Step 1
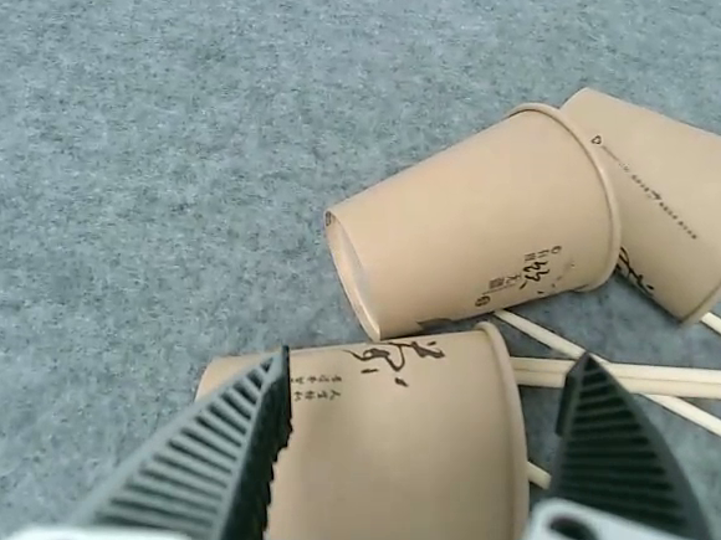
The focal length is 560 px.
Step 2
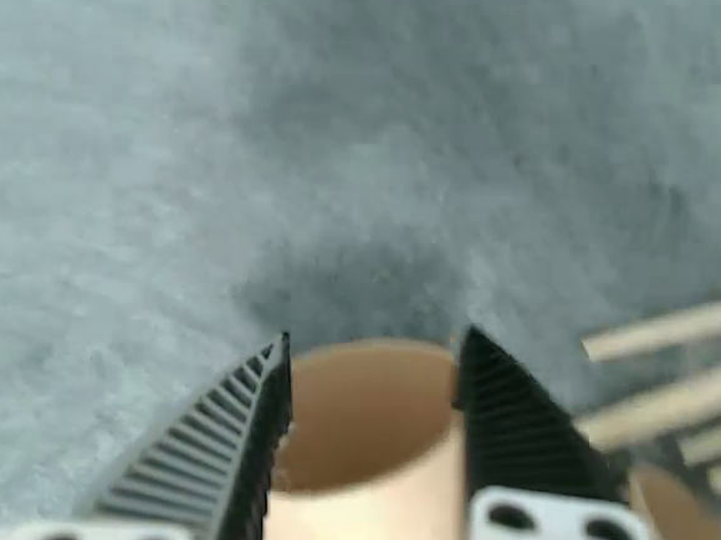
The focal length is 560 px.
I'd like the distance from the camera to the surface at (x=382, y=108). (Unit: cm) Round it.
18 centimetres
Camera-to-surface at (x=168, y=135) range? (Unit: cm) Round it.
20 centimetres
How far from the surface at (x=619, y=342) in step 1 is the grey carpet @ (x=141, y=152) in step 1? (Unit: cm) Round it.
21 centimetres
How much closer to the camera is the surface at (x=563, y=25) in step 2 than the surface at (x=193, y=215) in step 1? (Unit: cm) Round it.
6 centimetres
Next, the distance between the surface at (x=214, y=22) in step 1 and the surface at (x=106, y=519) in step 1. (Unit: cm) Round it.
27 centimetres
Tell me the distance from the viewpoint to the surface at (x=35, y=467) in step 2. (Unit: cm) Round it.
23 centimetres
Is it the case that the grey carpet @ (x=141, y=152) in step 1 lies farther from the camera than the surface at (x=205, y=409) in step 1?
yes
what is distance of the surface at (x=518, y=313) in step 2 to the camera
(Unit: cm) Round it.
19 centimetres
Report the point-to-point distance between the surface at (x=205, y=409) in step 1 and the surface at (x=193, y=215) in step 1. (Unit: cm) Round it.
14 centimetres
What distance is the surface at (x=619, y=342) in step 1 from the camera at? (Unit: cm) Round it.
23 centimetres
